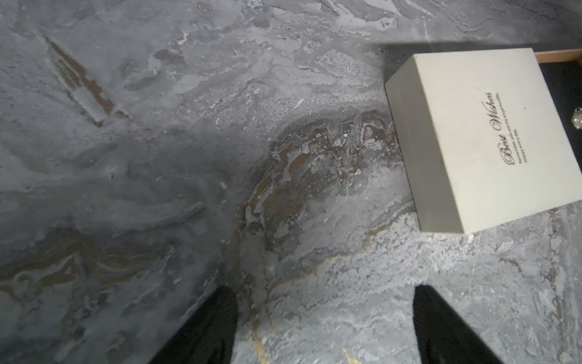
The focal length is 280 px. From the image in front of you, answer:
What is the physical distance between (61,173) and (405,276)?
0.178 meters

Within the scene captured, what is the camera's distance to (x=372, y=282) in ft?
0.506

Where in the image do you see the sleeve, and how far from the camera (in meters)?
[477,135], 0.138 meters

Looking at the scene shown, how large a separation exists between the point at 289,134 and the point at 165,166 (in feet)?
0.212

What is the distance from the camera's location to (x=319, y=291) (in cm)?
15.0

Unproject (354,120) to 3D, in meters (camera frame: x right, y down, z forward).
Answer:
(0.040, -0.036, 0.166)

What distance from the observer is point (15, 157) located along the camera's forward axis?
141 mm

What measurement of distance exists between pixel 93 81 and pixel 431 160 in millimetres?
178

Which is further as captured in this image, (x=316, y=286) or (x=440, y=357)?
(x=316, y=286)

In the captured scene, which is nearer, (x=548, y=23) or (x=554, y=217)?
(x=554, y=217)

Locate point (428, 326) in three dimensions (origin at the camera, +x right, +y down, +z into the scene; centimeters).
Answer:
(4.5, 4.3, 9.0)

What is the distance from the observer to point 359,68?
0.172 metres

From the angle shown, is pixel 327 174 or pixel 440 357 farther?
pixel 327 174

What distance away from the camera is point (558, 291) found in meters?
0.169

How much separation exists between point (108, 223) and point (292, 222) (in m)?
0.084

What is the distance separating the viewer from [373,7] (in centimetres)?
18.1

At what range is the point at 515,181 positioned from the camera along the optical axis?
136 mm

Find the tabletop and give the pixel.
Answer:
[149,125]

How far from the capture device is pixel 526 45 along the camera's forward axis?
198mm
